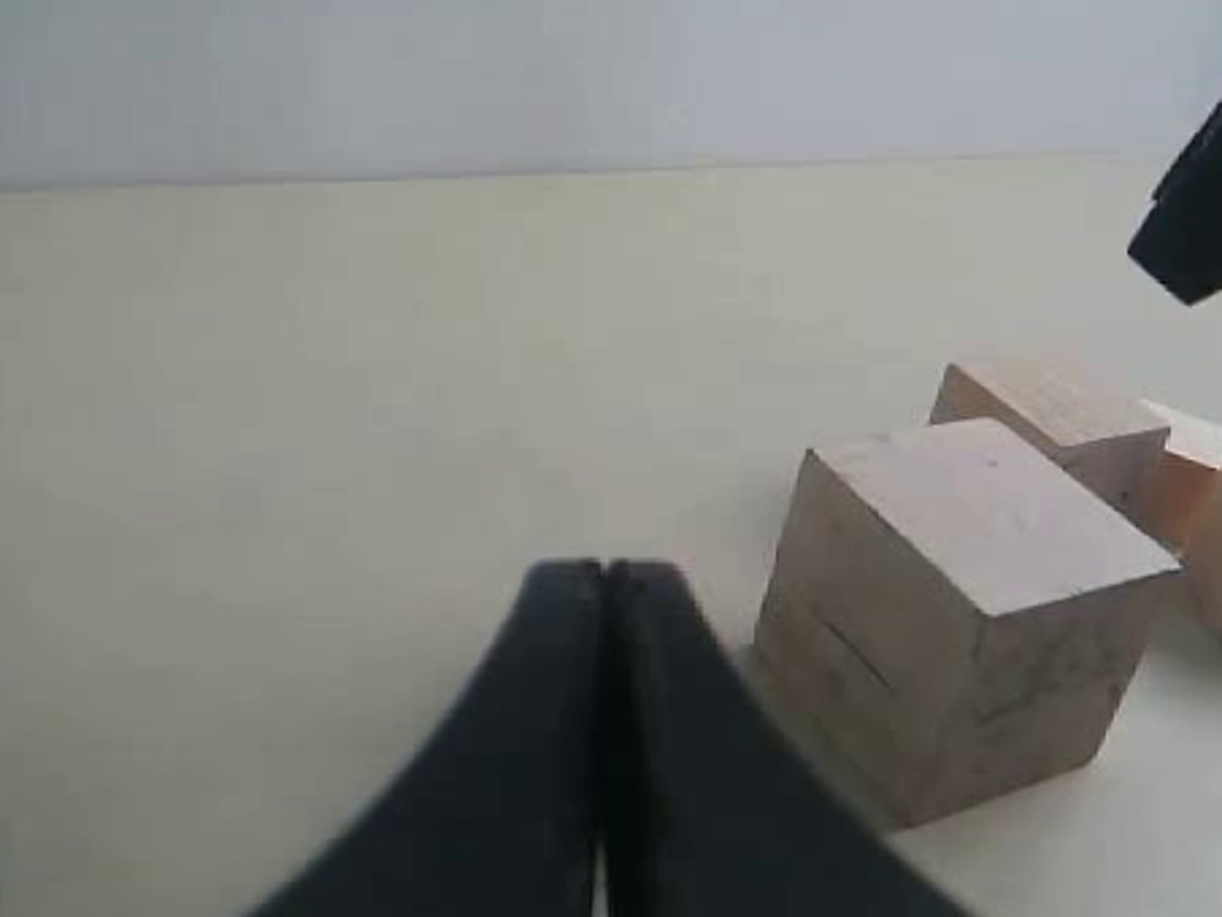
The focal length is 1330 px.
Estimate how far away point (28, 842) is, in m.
0.334
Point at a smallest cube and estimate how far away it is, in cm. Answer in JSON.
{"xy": [1185, 458], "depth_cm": 51.9}
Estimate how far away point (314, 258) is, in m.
0.653
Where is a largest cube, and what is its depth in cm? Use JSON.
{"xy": [974, 607], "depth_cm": 34.7}
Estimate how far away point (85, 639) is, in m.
0.400
